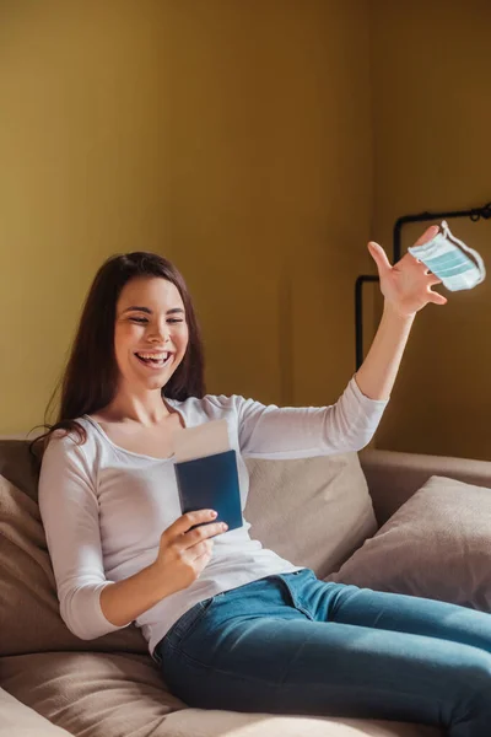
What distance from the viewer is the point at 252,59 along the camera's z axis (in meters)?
2.93

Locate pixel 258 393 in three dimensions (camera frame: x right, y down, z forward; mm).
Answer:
(42, 82, 2984)

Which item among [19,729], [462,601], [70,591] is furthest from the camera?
[462,601]

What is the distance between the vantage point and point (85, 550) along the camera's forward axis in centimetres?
157

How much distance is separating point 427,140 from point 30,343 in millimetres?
1702

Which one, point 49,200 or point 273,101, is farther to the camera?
point 273,101

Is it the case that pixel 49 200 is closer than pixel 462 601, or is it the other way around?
pixel 462 601

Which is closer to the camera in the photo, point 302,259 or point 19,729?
point 19,729

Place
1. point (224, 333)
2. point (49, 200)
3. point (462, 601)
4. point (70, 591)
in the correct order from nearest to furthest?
1. point (70, 591)
2. point (462, 601)
3. point (49, 200)
4. point (224, 333)

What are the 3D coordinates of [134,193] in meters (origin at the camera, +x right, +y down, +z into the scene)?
(-0.31, -0.49, 2.56)

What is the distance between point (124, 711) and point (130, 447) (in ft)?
1.61

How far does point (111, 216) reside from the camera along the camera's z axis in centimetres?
249

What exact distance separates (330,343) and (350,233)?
41 cm

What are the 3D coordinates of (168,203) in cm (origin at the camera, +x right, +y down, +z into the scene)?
(-22, -48, 266)

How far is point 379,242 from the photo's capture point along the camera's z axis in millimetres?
3438

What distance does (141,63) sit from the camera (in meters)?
2.57

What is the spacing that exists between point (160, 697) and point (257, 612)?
22 cm

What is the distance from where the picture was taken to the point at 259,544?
1812mm

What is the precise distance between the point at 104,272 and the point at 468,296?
5.47 feet

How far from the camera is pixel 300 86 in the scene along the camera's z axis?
312 centimetres

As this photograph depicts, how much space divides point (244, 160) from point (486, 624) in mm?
1759

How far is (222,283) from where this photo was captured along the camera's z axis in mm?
2840

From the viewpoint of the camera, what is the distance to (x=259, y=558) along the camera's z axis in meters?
1.72
